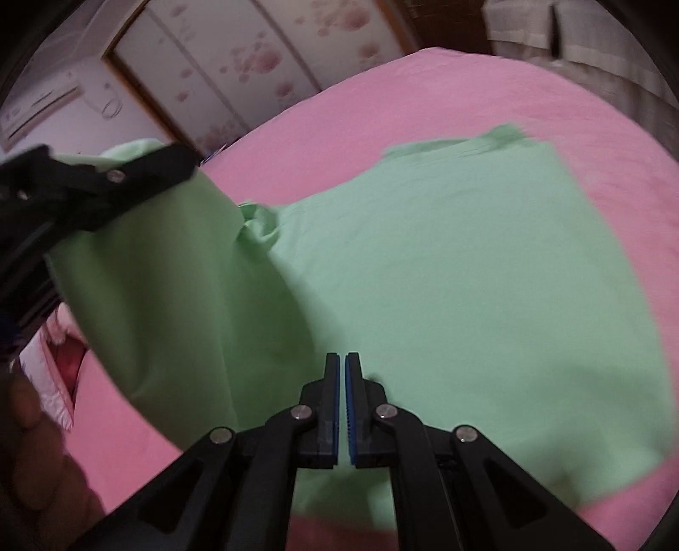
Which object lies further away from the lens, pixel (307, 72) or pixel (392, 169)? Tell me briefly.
Out of pixel (307, 72) and pixel (392, 169), the one further from the camera is pixel (307, 72).
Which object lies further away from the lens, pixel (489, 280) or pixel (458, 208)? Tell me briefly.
Out of pixel (489, 280) and pixel (458, 208), the one further from the camera is pixel (458, 208).
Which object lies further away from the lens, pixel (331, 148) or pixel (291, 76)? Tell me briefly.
Out of pixel (331, 148) and pixel (291, 76), the one further from the camera is pixel (291, 76).
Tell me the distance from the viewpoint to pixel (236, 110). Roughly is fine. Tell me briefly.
Pixel (236, 110) has a depth from the camera of 1587 millimeters.
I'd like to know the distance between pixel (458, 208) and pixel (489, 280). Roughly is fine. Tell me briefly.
Straight-line distance, pixel (458, 208) to pixel (489, 280): 61 millimeters.
